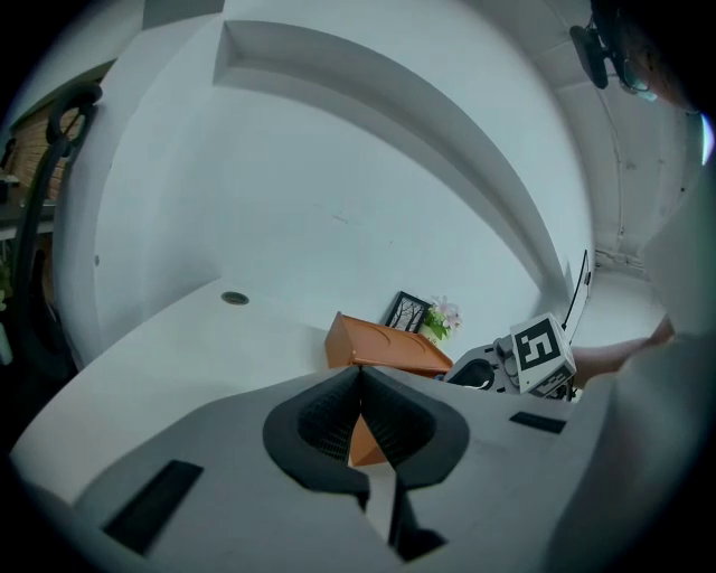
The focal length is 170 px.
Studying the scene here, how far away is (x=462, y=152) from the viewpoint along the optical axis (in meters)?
0.586

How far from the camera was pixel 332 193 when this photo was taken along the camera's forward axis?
0.508 metres

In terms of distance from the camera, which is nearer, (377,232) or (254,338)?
(254,338)

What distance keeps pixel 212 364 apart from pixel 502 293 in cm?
139.6

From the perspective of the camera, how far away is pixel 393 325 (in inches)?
24.32

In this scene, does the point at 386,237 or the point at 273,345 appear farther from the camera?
the point at 386,237

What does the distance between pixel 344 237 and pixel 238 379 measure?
481 mm

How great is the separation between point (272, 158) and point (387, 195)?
409 millimetres

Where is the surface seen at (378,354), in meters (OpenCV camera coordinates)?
(0.037, 0.138, 0.328)

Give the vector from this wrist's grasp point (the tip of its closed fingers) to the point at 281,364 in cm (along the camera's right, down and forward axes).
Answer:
(-16.3, 10.0, 18.7)

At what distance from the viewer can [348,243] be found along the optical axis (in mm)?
561

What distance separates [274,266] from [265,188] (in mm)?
253

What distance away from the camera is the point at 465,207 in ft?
2.232

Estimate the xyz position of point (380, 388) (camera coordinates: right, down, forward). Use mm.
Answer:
(11, 56, 84)

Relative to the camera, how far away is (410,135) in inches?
20.80

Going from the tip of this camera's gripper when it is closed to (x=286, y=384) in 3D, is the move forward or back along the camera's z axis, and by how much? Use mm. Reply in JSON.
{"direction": "back", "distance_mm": 33}

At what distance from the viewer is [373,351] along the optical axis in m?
0.328

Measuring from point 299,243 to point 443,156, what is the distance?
2.342 ft

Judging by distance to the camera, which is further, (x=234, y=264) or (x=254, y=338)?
(x=234, y=264)

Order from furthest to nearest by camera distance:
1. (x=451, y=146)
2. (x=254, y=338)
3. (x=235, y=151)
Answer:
(x=451, y=146)
(x=235, y=151)
(x=254, y=338)

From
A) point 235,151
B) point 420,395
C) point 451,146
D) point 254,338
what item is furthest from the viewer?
point 451,146

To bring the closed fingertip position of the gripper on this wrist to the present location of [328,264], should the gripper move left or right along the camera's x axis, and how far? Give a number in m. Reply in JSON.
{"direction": "left", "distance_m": 0.116}

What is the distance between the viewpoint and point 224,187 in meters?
0.405

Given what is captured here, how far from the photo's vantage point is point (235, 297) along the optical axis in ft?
1.402

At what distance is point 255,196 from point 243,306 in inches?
13.32

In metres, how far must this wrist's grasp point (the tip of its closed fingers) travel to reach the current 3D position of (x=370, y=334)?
0.286

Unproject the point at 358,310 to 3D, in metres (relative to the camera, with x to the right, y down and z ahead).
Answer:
(-0.007, 0.092, 0.628)
